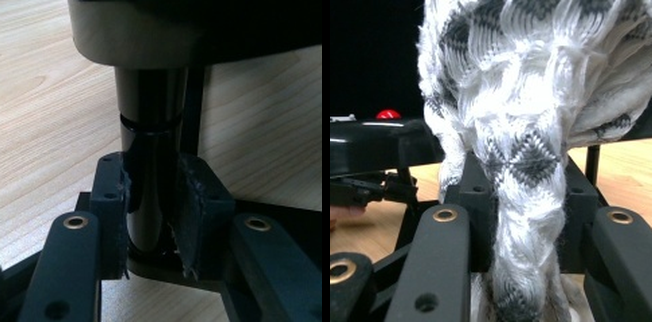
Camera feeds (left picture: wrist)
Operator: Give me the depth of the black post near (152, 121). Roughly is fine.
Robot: 3 inches
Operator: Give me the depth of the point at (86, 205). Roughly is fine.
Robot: 4 inches
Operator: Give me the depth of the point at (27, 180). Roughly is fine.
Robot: 6 inches
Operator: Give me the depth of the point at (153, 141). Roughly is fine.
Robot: 3 inches
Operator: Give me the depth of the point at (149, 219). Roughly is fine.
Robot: 4 inches
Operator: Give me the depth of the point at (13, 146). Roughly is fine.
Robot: 7 inches
